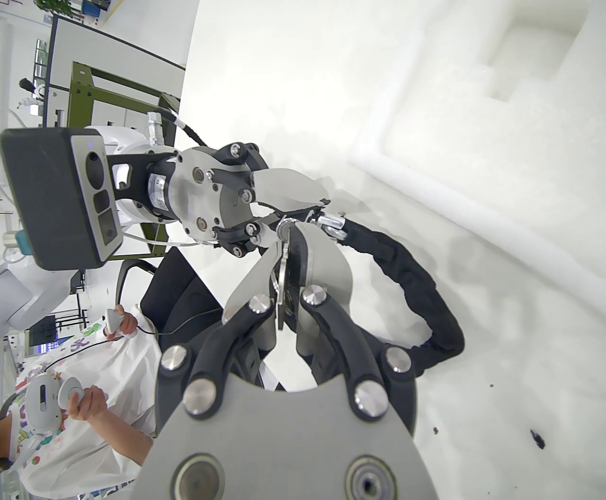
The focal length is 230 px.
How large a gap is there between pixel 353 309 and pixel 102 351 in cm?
84.7

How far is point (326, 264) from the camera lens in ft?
0.34

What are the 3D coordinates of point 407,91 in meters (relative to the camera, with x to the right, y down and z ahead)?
(0.077, -0.104, 0.147)

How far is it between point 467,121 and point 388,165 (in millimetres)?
52

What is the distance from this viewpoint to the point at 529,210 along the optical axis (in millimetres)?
113

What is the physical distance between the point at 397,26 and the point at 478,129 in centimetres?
13.2

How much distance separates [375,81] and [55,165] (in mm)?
236

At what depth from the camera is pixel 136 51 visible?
1.28 metres

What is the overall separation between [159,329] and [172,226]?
378mm

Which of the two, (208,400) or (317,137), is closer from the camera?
(208,400)

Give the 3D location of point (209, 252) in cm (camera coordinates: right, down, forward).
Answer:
(-16.6, 1.7, 43.6)

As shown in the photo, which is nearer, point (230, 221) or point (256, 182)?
point (256, 182)

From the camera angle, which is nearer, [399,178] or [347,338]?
[347,338]

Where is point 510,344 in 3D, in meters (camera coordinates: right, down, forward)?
(0.154, 0.072, 0.149)

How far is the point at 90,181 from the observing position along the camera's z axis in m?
0.10

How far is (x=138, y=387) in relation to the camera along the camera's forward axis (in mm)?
647

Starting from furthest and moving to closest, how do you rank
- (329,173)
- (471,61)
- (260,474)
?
(329,173) → (471,61) → (260,474)

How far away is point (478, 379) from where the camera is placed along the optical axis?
0.16m

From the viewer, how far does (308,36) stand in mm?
243

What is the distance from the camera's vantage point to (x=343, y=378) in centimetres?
6.3

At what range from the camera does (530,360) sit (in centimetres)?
14.1

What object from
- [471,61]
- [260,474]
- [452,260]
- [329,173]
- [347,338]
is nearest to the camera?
[260,474]

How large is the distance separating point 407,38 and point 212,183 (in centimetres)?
16.7
